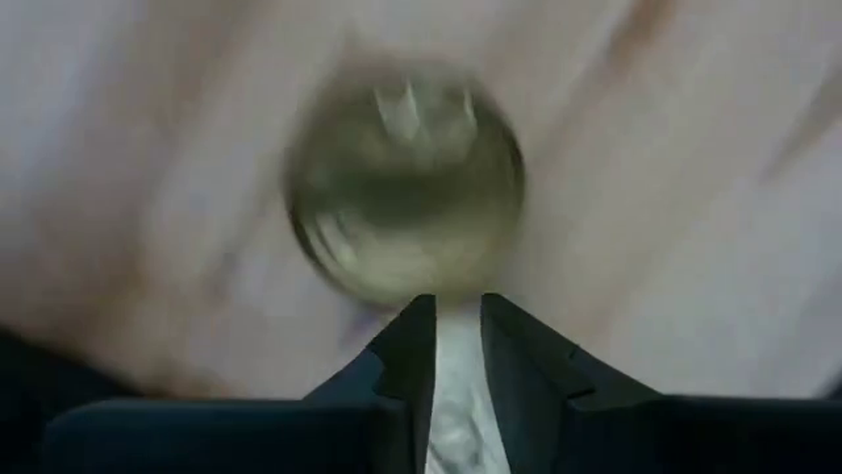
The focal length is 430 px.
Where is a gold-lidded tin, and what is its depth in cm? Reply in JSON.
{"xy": [404, 175], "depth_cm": 17.3}
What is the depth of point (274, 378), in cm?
19.7
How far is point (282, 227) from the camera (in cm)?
17.9
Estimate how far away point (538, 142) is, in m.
0.183
